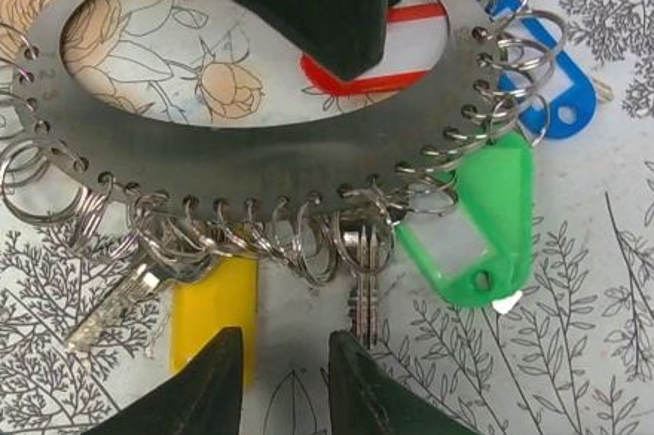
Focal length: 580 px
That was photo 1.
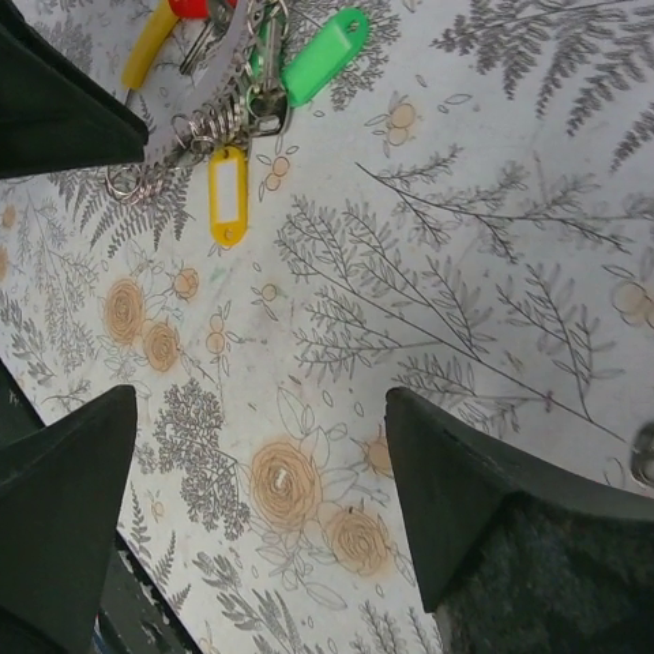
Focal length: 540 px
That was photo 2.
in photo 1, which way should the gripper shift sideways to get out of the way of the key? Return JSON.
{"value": "right"}
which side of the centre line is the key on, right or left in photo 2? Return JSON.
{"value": "left"}
